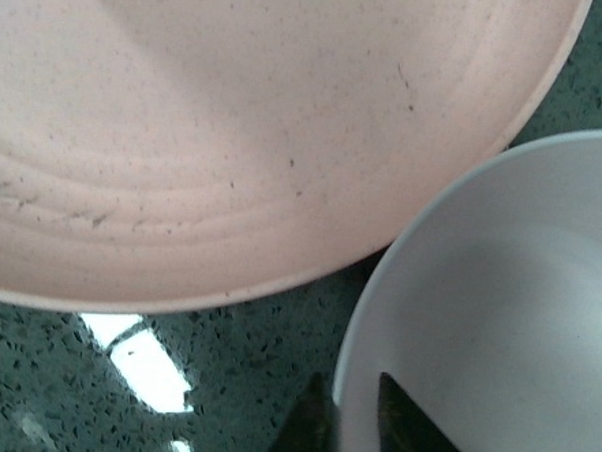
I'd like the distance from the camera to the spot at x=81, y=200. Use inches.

~5.3 in

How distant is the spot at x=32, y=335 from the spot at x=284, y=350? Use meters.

~0.064 m

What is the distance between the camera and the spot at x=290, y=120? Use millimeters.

~146 mm

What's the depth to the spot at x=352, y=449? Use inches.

~3.4 in

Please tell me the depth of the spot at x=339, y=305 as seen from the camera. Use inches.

~5.6 in

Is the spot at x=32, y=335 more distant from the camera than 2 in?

Yes

